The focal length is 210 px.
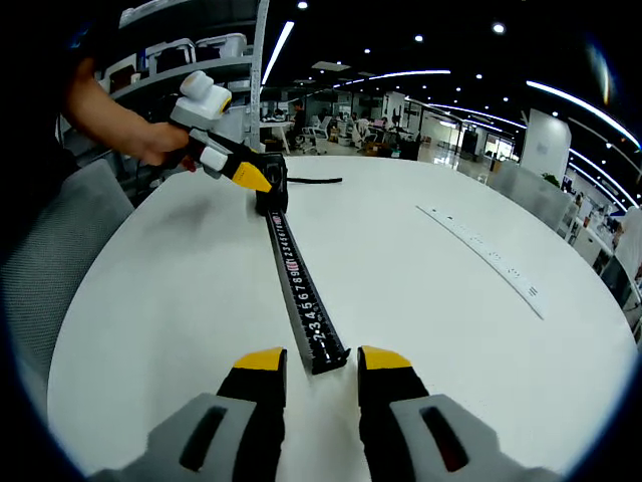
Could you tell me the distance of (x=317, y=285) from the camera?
19.2 centimetres

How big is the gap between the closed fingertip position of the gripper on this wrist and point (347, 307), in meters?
0.05

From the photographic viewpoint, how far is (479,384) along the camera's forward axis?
0.348 feet

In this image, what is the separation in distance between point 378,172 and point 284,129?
175.66 inches

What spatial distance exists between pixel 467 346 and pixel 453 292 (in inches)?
2.61

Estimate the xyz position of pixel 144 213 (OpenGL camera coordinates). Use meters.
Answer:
(-0.353, 0.068, -0.303)

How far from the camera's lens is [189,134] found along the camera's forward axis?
0.647 ft

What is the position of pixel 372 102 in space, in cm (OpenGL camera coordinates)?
(144.8, 437.6, -523.5)

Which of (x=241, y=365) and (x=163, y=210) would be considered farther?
(x=163, y=210)

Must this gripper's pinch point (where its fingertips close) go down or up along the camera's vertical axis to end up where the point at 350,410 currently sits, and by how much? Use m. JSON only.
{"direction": "down", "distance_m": 0.039}

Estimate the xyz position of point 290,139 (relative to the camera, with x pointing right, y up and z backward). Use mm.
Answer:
(-776, 2454, -4321)

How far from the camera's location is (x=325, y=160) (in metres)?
0.62

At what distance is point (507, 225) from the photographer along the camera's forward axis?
0.36 m

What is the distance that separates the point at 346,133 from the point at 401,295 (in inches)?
226.74

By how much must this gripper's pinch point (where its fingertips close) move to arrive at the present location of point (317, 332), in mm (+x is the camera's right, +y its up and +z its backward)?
(-9, 5, -10)

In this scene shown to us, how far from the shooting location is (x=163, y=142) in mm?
183

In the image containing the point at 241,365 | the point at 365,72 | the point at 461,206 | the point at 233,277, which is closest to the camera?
the point at 241,365

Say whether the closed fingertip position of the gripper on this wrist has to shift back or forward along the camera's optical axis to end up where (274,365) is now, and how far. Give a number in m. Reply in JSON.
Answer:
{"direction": "back", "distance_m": 0.042}

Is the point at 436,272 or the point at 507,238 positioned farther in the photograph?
the point at 507,238

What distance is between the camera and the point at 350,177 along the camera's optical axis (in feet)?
1.58

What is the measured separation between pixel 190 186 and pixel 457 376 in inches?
22.52

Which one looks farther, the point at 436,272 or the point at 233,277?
the point at 436,272

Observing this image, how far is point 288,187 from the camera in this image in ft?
1.31

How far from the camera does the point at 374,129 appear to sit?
14.491 ft

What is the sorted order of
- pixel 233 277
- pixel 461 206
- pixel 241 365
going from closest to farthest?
pixel 241 365
pixel 233 277
pixel 461 206

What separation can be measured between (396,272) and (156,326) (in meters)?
0.24

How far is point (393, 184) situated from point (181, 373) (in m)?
0.51
